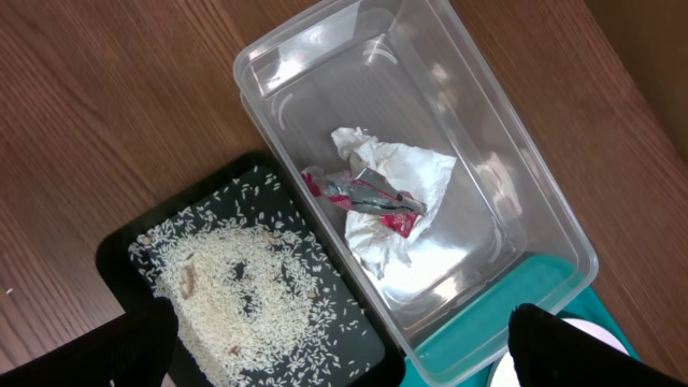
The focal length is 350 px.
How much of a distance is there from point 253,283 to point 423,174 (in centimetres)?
20.8

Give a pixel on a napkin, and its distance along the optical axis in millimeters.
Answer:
[403,172], 358 millimeters

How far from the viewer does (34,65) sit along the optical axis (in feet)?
1.137

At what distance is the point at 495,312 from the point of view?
0.395 m

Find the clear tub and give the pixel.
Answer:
(268,66)

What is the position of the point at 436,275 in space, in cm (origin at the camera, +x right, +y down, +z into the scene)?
(10.2, 9.0, 38.9)

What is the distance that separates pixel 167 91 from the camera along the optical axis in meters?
0.361

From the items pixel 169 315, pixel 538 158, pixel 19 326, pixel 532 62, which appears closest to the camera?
pixel 169 315

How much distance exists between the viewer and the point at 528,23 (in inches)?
16.56

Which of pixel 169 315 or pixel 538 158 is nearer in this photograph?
pixel 169 315

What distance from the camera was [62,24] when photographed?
351 millimetres

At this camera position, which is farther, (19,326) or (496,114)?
(19,326)

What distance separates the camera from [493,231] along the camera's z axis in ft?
1.310

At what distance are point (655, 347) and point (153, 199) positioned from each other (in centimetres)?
60.9

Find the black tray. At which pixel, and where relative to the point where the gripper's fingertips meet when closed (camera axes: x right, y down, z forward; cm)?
[119, 248], offset (-22.2, 2.0, 24.7)

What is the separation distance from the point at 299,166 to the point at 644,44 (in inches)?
16.94

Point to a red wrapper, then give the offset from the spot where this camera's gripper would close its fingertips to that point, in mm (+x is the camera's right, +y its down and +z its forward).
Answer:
(366, 197), offset (18, -32, 191)

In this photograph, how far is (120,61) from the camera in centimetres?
35.7

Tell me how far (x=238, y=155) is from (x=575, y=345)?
34.4cm

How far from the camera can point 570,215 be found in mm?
298

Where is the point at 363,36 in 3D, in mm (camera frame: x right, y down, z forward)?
(20, -169, 371)
